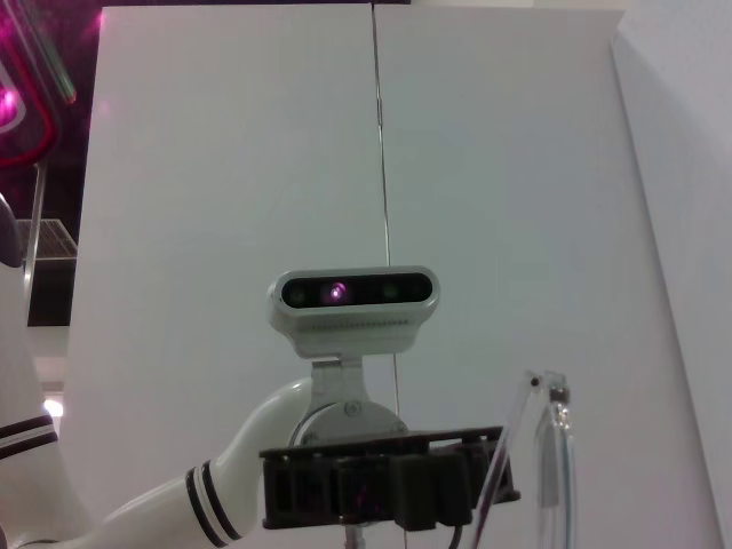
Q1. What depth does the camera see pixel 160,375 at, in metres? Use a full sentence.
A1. From the viewpoint of this photo, pixel 160,375 is 0.82 m away.

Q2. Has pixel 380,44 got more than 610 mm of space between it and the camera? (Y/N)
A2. Y.

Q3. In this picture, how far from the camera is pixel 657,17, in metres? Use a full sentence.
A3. Pixel 657,17 appears at a camera distance of 0.91 m.

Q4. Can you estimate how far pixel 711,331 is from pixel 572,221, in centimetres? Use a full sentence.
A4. A string stretched from pixel 572,221 to pixel 711,331 would measure 23 cm.

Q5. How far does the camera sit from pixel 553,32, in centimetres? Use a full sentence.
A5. In this image, the depth of pixel 553,32 is roughly 105 cm.

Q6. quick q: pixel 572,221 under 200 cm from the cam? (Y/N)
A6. Y.

